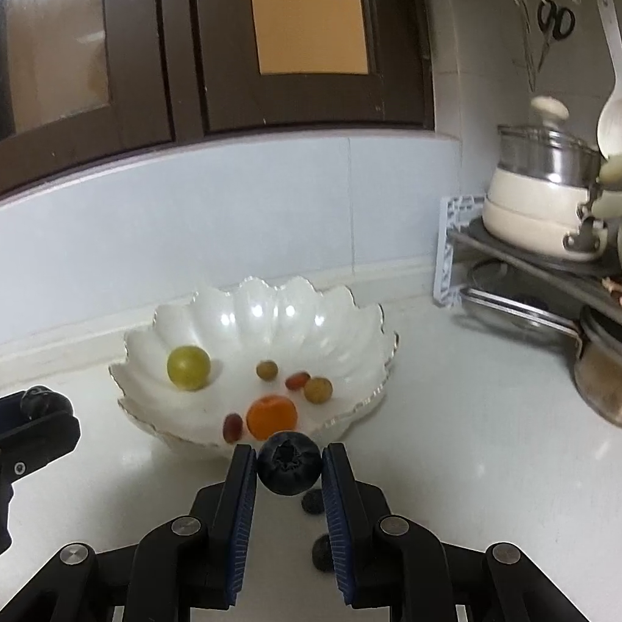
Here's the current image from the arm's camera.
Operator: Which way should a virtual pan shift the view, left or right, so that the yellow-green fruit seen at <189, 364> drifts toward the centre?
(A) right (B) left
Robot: B
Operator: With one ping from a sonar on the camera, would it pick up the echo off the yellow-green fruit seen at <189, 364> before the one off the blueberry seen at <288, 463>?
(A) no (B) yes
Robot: A
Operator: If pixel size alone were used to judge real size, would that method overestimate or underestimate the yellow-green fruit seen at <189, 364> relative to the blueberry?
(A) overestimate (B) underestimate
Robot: B
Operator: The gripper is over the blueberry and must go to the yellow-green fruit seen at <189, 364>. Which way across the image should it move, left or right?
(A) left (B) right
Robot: A
